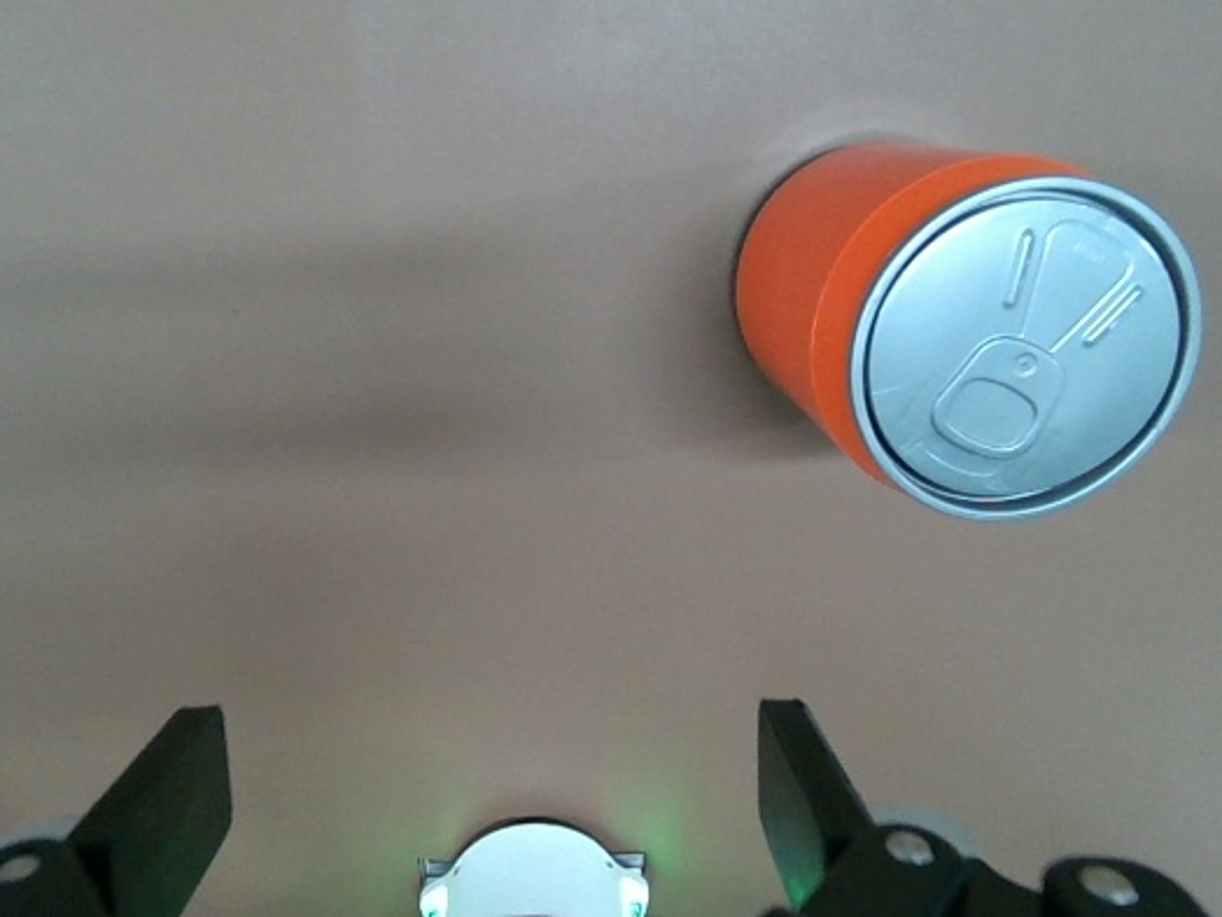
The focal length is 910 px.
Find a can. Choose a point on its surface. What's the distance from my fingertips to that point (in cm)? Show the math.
Where the fingertips would meet: at (494, 715), depth ≈ 16.4 cm
Can: at (980, 318), depth ≈ 41.3 cm
Ahead = object depth - fingertip depth = 41.3 - 16.4 = 24.9 cm
Right of the fingertips ≈ 20.7 cm
Down from the fingertips ≈ -9.1 cm
Distance = sqrt(ahead^2 + right^2 + down^2) = sqrt(24.9^2 + 20.7^2 + (-9.1)^2) = 33.6 cm
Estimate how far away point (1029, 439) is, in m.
0.431
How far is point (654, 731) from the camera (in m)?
0.710
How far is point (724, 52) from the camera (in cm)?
56.3
